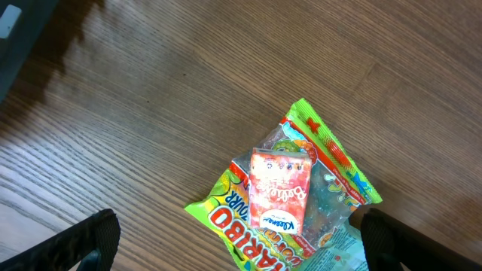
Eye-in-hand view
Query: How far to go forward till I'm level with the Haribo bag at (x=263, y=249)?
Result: Approximately 10.2 cm.
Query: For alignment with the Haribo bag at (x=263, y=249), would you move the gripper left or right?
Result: Right.
